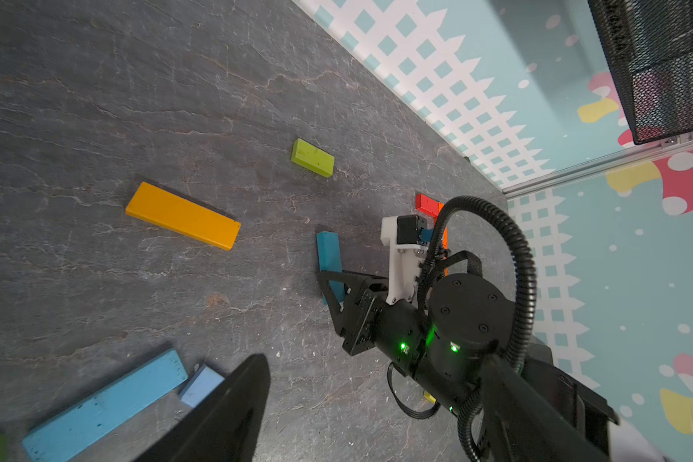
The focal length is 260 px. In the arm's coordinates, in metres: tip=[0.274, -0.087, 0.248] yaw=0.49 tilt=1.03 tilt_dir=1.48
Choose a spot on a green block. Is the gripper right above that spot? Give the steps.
Green block: at (314, 159)
Where the gripper would land: (215, 337)
Error right in the image ≈ 0.084 m
Error up in the image ≈ 0.218 m
Image right, in the arm's axes = (cos(yaw), sin(yaw)) = (cos(0.49), sin(0.49)) = (0.882, 0.471)
Image up, in the arm's axes = (-sin(yaw), cos(yaw)) = (-0.471, 0.882)
Move = error right · image right + error up · image up = 0.084 · (0.882, 0.471) + 0.218 · (-0.471, 0.882) = (-0.029, 0.232) m
New position = tip + move = (0.274, -0.087) + (-0.029, 0.232) = (0.245, 0.145) m
Distance to move = √((-0.029)² + 0.232²) = 0.234 m
Lined up (within 0.02 m)? 0.234 ≥ 0.02, so no
